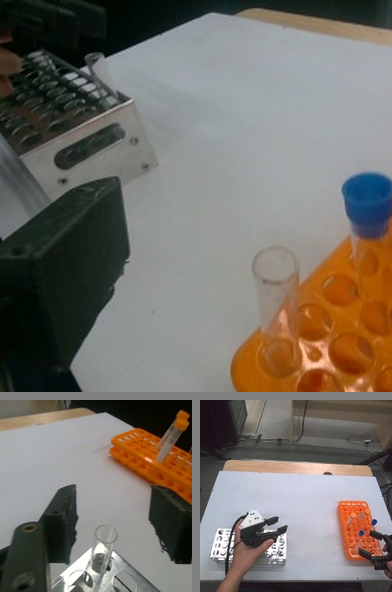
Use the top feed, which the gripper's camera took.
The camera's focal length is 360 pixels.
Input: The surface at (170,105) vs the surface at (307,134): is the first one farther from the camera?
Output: Yes.
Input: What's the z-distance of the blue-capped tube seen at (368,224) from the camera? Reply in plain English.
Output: In this image, the depth of the blue-capped tube seen at (368,224) is roughly 108 mm.
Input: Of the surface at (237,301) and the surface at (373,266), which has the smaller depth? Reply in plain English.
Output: Comparing the surface at (237,301) and the surface at (373,266), the smaller distance from the camera belongs to the surface at (373,266).
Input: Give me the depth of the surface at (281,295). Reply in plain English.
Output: The range from the camera to the surface at (281,295) is 108 mm.
